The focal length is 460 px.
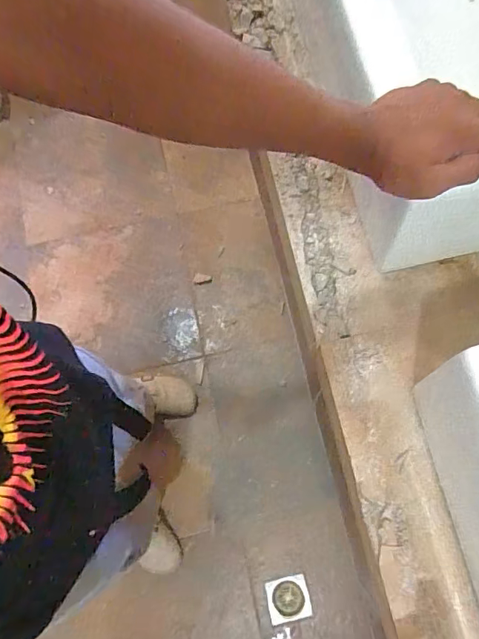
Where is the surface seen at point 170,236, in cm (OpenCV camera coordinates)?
(-21.2, -25.9, 148.4)

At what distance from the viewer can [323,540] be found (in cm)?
115.7

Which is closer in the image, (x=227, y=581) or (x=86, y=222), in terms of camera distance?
(x=227, y=581)

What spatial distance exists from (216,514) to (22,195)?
1.169 metres

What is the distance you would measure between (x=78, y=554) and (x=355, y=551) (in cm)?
90.6

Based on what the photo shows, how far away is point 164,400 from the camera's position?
4.217 feet

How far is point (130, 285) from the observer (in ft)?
4.695

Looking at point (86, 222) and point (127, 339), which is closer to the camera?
point (127, 339)

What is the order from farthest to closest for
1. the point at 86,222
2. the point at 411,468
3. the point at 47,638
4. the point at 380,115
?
the point at 86,222, the point at 47,638, the point at 411,468, the point at 380,115

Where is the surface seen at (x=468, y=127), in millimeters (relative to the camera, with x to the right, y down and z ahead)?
(159, -132, 308)

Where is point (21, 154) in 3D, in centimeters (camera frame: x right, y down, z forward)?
(-69.5, -52.9, 159.5)

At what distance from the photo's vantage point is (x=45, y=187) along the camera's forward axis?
5.152 ft

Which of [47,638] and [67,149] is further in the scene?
[67,149]

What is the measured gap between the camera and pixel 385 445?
17.41 inches

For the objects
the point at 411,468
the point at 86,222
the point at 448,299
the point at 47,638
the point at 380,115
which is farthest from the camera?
the point at 86,222

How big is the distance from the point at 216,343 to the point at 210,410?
194mm

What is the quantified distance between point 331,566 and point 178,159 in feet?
4.160

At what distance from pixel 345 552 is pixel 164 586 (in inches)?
18.47

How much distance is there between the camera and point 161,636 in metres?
1.110

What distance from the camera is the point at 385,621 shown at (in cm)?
106.0

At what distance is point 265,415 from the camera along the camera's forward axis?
50.60 inches

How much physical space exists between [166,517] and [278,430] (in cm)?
37.1

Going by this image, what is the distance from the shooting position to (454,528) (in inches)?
16.36
